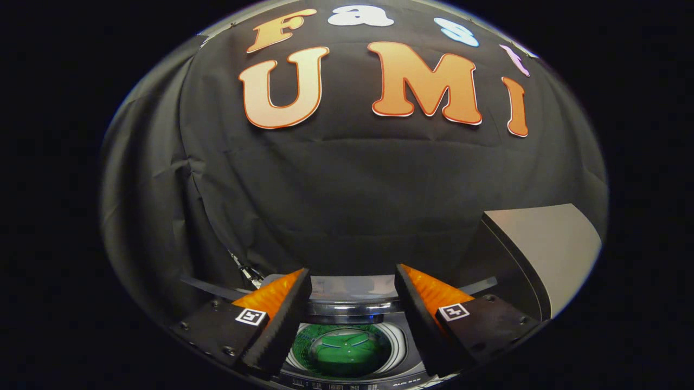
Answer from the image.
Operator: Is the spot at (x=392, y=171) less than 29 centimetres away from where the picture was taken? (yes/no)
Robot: No.
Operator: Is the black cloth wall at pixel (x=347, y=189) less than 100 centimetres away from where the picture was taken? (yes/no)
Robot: Yes.
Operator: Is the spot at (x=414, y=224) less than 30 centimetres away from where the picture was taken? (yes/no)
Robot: No.
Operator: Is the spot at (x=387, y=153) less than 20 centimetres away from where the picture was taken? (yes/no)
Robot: No.
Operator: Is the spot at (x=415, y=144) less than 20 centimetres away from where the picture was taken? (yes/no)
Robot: No.
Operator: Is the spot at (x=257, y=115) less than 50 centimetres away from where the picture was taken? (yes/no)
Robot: Yes.
